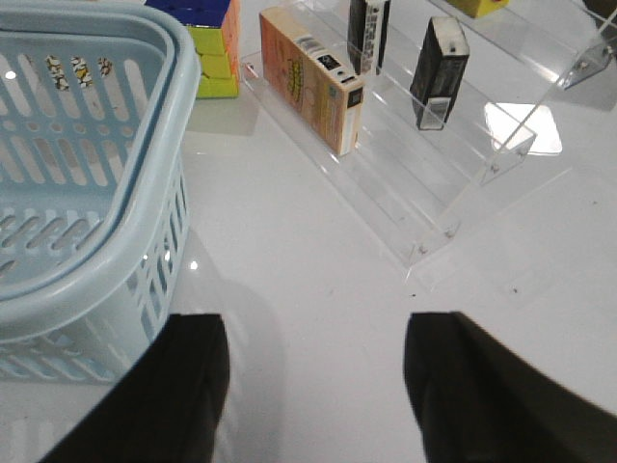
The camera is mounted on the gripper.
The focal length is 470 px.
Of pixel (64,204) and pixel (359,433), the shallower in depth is pixel (359,433).
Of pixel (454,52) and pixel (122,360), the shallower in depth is pixel (122,360).
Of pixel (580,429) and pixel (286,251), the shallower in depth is pixel (580,429).
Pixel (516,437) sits 7.5 cm from the camera.
